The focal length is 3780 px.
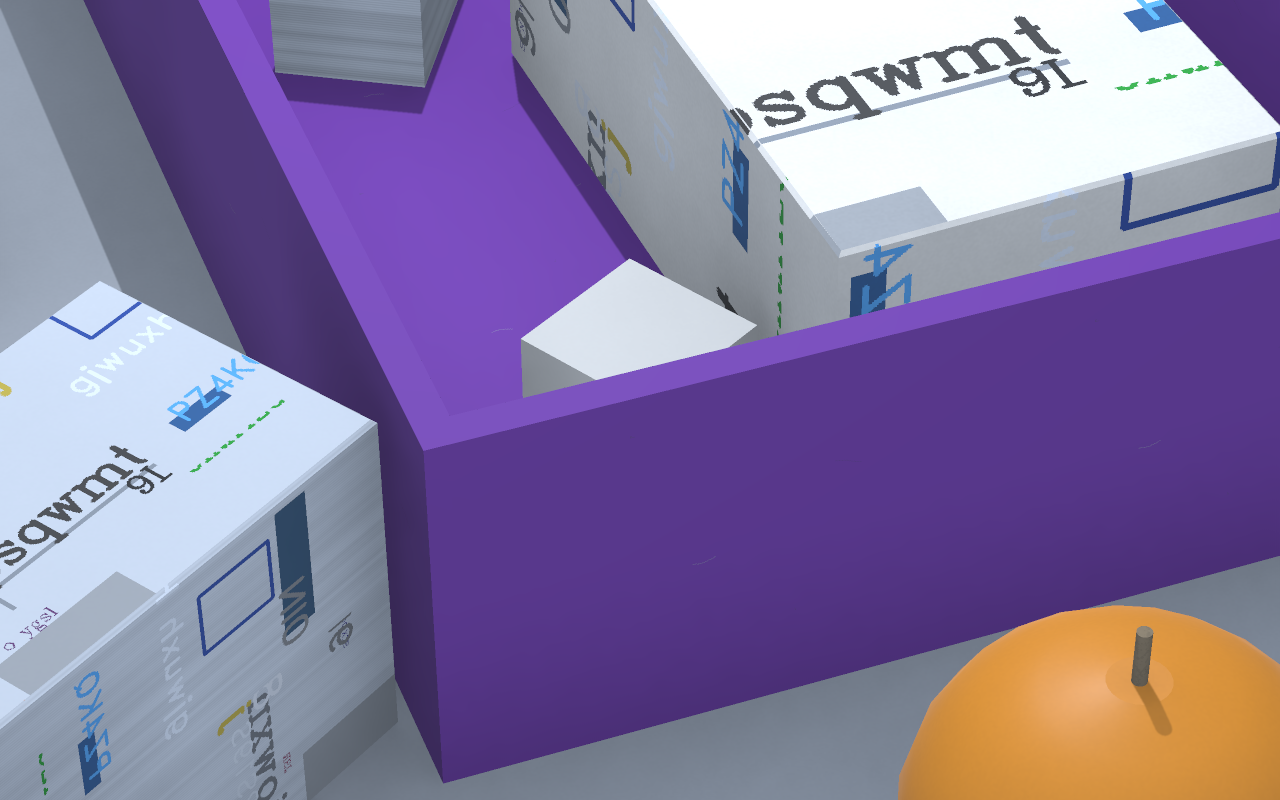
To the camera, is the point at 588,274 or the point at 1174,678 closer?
the point at 1174,678

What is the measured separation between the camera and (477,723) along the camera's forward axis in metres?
0.633

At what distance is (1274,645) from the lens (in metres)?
0.663

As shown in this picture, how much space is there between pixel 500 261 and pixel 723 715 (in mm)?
129

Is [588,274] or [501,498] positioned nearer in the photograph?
[501,498]

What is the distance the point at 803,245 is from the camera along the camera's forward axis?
2.163 feet

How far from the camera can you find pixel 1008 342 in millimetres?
622

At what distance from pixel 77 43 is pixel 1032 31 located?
0.222 meters

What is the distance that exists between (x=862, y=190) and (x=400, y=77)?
0.159m

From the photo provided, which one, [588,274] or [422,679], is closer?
[422,679]

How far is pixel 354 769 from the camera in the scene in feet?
2.106

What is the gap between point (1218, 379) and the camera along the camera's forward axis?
64.6cm

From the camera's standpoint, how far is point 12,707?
1.824 feet

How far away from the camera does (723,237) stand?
2.290ft

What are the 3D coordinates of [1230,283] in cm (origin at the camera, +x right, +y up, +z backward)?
(9.9, 1.9, -63.2)

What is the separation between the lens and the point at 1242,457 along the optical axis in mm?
660

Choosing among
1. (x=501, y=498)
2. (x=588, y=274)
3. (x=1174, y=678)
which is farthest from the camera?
(x=588, y=274)

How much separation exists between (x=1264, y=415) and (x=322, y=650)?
16.9cm

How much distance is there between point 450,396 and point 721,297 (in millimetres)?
54

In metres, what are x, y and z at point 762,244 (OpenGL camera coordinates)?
(0.022, 0.028, -0.679)

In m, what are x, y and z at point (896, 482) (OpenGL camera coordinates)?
(0.043, -0.014, -0.633)

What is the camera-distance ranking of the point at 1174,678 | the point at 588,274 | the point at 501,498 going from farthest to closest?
the point at 588,274, the point at 501,498, the point at 1174,678

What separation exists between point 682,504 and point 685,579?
1.7 centimetres
